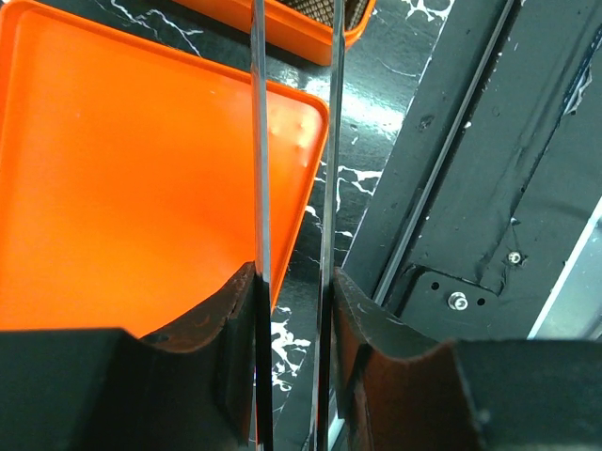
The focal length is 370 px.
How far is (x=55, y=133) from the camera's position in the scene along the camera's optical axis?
235 mm

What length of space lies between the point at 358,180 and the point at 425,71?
0.285ft

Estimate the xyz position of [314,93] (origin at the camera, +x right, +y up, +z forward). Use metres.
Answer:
(0.008, 0.090, 0.243)

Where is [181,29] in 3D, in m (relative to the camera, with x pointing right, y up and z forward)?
(-0.076, 0.126, 0.228)

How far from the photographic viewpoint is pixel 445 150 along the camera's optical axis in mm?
264

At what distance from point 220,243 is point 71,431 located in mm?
233

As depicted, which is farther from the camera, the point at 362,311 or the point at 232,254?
the point at 232,254

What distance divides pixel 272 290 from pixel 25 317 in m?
0.177

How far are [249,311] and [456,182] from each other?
0.217 m

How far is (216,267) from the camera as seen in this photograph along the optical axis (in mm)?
262

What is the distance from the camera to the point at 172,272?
26.1 cm

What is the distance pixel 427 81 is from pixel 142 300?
0.254 m

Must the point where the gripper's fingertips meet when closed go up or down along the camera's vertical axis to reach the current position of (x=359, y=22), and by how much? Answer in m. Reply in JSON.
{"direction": "up", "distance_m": 0.124}

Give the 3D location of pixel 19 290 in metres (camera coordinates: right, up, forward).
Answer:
(-0.199, -0.044, 0.255)

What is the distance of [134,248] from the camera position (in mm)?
255

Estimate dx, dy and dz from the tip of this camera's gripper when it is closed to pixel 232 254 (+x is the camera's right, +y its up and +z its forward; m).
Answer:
(-0.048, 0.001, 0.112)

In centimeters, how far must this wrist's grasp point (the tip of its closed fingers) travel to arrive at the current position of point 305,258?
11.9

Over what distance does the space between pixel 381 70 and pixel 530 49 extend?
0.104 meters

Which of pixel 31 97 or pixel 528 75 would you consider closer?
pixel 31 97

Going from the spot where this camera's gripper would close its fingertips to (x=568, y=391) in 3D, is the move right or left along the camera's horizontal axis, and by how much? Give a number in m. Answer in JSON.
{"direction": "right", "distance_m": 0.025}

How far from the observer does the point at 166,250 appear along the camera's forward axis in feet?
0.842

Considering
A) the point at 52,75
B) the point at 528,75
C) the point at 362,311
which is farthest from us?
the point at 528,75

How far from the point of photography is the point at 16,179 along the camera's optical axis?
239 mm

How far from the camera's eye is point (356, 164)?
0.256 meters

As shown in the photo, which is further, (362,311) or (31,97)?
(31,97)

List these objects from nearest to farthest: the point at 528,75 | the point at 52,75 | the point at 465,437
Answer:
the point at 465,437
the point at 52,75
the point at 528,75

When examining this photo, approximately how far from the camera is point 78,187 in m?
0.243
